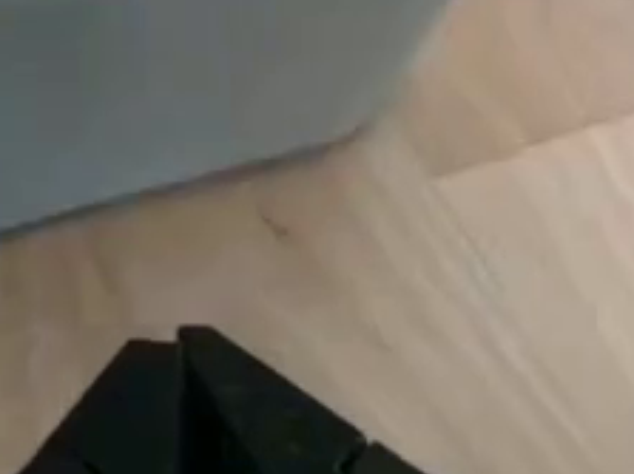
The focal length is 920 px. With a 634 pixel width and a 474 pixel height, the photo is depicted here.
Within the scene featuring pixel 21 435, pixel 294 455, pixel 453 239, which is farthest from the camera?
pixel 453 239

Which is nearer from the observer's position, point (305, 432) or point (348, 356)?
point (305, 432)

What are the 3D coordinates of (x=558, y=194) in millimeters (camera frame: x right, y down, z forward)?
(31, -6, 136)

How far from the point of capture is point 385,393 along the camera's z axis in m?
0.117

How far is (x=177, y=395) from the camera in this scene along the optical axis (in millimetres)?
85

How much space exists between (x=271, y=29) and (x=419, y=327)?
0.045 meters

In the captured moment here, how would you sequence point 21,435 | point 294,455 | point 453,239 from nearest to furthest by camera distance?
point 294,455
point 21,435
point 453,239

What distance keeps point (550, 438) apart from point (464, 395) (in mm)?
10

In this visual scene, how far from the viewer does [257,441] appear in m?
0.077

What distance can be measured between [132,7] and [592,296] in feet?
0.243

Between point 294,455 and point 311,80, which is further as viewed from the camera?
point 311,80

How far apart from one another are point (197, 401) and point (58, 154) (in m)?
0.034

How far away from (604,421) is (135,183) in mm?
63

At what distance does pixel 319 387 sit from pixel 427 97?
4.8cm

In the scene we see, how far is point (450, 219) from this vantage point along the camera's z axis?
0.131m

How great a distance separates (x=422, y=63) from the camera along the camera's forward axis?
0.142m

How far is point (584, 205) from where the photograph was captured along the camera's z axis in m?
0.136

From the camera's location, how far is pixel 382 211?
129 millimetres

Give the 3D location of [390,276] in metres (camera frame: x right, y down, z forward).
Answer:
(0.009, 0.005, 0.125)

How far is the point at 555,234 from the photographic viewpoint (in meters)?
0.133

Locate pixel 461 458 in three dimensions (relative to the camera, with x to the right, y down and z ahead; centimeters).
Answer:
(1.6, 2.6, 11.5)

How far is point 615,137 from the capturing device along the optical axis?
0.142 meters

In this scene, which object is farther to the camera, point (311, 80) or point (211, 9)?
point (311, 80)
